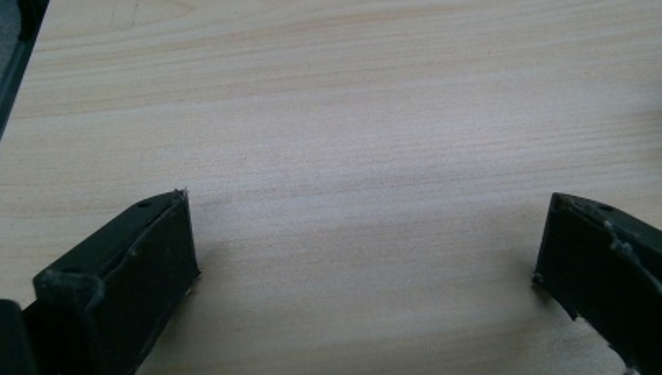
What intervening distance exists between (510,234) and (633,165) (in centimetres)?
5.0

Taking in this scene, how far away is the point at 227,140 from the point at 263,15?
0.196ft

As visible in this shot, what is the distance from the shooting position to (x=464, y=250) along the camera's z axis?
0.100 metres

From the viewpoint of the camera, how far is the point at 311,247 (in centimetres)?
10.2

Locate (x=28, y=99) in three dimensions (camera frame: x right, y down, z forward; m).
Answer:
(-0.107, -0.031, 0.126)

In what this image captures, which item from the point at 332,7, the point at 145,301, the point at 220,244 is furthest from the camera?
the point at 332,7

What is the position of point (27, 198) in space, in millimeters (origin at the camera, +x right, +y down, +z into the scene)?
(-93, 3, 109)

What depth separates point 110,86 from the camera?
5.04 inches

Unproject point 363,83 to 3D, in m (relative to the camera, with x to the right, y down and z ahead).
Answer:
(0.012, -0.037, 0.127)

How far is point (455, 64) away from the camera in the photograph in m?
0.130

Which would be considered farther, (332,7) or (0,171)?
(332,7)

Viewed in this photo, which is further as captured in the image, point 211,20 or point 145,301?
point 211,20

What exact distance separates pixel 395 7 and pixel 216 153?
0.305 ft

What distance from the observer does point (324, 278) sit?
0.098m

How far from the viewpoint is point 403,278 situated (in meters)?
0.097

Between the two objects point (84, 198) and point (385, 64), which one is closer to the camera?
point (84, 198)

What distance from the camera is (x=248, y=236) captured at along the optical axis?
0.339 feet

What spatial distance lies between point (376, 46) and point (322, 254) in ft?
0.269

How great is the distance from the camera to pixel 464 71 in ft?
0.423

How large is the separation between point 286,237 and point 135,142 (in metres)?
0.061

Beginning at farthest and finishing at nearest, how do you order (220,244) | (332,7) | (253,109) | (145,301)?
(332,7) → (253,109) → (220,244) → (145,301)

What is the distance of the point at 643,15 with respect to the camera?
5.52 inches

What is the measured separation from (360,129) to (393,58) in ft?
0.112
